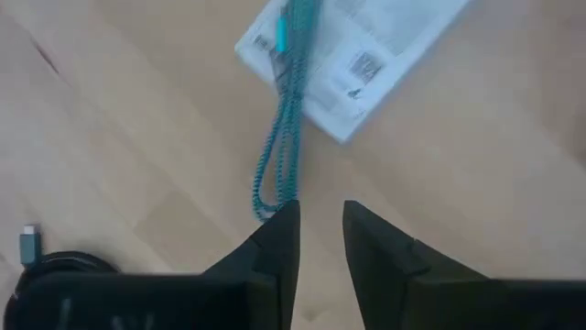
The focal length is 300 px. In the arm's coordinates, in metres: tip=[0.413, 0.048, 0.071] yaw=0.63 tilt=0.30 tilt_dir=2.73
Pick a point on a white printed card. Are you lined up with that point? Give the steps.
White printed card: pixel (361, 55)
Where the gripper would land: (328, 180)
Error right in the picture ≈ 0.017 m
Error up in the picture ≈ 0.071 m
Picture right, in the arm's axes = (cos(yaw), sin(yaw)) = (cos(0.63), sin(0.63)) = (0.808, 0.589)
Picture up, in the arm's axes = (-sin(yaw), cos(yaw)) = (-0.589, 0.808)
Move = error right × picture right + error up × picture up = 0.017 × (0.808, 0.589) + 0.071 × (-0.589, 0.808) = (-0.028, 0.067) m
Target = tip + move = (0.413, 0.048) + (-0.028, 0.067) = (0.385, 0.115) m
Length of the move = √((-0.028)² + 0.067²) = 0.073 m
Lined up (within 0.02 m)? 0.073 ≥ 0.02, so no
